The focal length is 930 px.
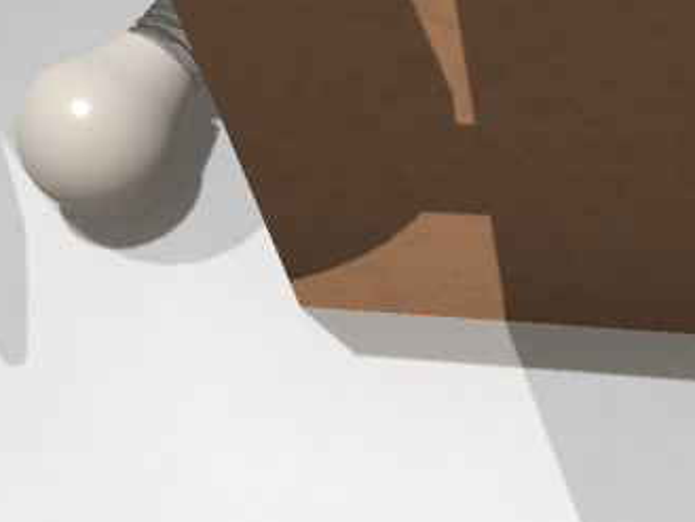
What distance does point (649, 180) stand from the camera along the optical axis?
0.120m

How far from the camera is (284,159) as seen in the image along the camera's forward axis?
130mm

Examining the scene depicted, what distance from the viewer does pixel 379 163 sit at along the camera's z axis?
127 mm

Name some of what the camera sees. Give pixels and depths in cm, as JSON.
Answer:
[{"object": "bulb", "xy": [110, 117], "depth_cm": 16.5}, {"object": "box", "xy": [556, 15], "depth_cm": 9.9}]

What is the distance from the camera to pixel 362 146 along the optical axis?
124mm

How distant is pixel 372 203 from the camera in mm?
136

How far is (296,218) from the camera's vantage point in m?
0.143
